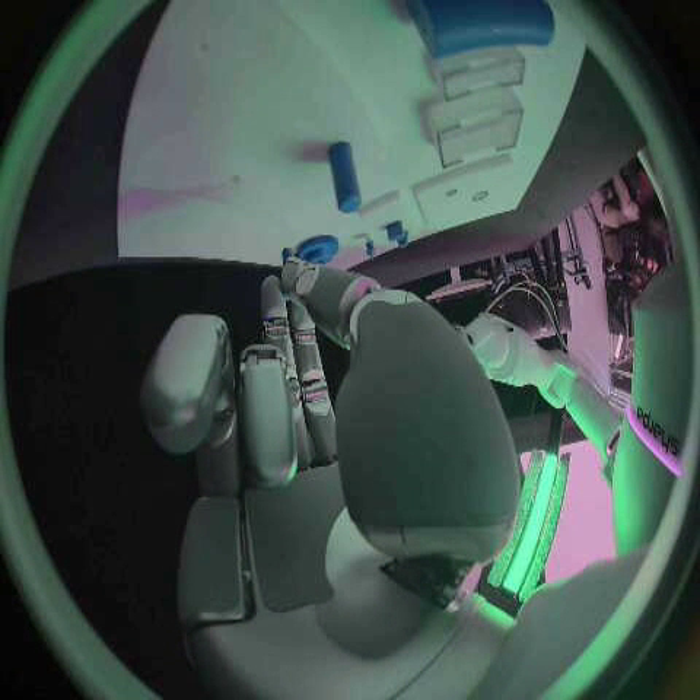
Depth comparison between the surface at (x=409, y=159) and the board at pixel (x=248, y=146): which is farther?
The surface at (x=409, y=159).
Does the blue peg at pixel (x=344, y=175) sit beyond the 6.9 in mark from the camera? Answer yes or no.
No
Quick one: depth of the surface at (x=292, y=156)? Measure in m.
That's 0.109 m.
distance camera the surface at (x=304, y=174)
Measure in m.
The surface at (x=304, y=174) sits about 0.129 m away.
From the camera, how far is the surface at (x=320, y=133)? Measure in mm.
About 97 mm.
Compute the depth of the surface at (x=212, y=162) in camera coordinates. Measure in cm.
8.7 cm from the camera.
